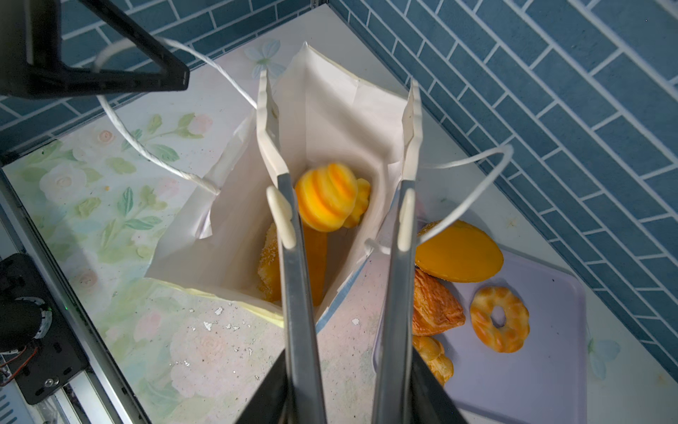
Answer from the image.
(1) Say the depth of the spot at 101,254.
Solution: About 38.9 cm.
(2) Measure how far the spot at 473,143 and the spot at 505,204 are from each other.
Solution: About 13.4 cm.
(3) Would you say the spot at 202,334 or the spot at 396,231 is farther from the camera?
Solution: The spot at 202,334.
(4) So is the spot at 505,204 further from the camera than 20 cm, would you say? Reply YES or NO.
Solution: YES.
